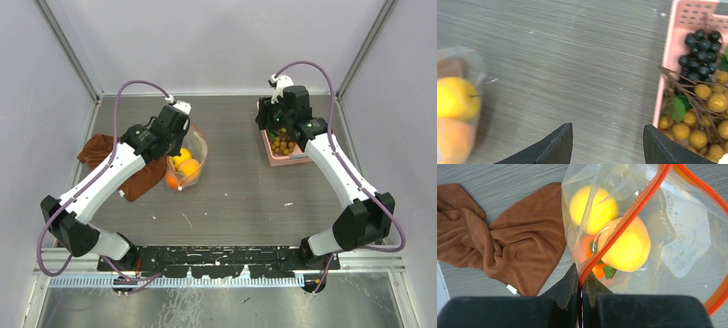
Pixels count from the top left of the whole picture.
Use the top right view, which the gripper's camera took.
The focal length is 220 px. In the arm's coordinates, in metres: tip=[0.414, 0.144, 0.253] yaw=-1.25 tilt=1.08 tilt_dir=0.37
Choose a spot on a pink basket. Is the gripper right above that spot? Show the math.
Pink basket: at (680, 16)
Going straight down, the gripper lands at: (622, 140)
Error right in the image ≈ 0.101 m
Error up in the image ≈ 0.200 m
Image right, in the arm's axes = (cos(yaw), sin(yaw)) = (cos(-1.25), sin(-1.25)) = (0.315, -0.949)
Image up, in the arm's axes = (-sin(yaw), cos(yaw)) = (0.949, 0.315)
Move = error right * image right + error up * image up = 0.101 * (0.315, -0.949) + 0.200 * (0.949, 0.315) = (0.222, -0.033) m
Goal = tip + move = (0.414, 0.144) + (0.222, -0.033) = (0.636, 0.111) m
Length of the move = sqrt(0.222^2 + (-0.033)^2) = 0.224 m
Lined up (within 0.02 m)? 0.224 >= 0.02, so no
